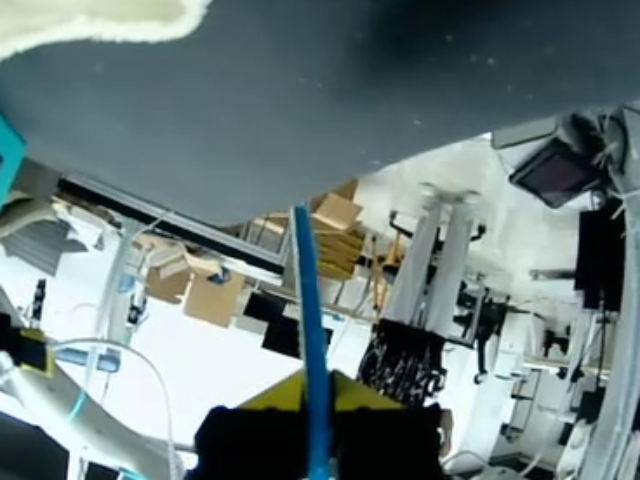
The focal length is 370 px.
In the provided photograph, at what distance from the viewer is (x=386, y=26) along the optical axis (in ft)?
0.466

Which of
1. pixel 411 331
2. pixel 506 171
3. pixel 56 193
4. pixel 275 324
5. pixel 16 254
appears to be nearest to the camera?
pixel 506 171

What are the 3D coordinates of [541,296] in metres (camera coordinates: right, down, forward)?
(2.268, 0.587, 3.212)

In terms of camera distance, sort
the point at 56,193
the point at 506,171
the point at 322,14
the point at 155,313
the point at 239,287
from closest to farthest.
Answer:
the point at 322,14, the point at 506,171, the point at 56,193, the point at 239,287, the point at 155,313

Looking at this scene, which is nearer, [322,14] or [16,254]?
[322,14]

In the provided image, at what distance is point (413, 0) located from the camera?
12.3cm

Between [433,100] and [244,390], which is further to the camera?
[244,390]

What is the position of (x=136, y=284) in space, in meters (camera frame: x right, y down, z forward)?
(-0.881, 0.218, 1.592)

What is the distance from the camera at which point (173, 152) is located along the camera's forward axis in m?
0.378

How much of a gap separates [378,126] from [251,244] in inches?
50.32

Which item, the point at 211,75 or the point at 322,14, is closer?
the point at 322,14

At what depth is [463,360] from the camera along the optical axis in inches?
149.70

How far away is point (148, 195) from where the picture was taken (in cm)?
65.9

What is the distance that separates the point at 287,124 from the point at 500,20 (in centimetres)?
17.1

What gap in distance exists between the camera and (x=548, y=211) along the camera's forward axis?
1726 millimetres

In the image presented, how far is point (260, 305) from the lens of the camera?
3363mm

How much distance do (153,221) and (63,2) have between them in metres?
1.307

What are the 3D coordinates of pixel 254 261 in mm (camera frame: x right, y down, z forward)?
(-262, 88, 1457)

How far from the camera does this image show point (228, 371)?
3.405 meters

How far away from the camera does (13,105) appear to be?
34.8 cm

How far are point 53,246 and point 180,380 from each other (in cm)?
174.1

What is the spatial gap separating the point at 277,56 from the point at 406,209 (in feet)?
7.575

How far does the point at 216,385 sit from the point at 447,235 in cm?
268.3
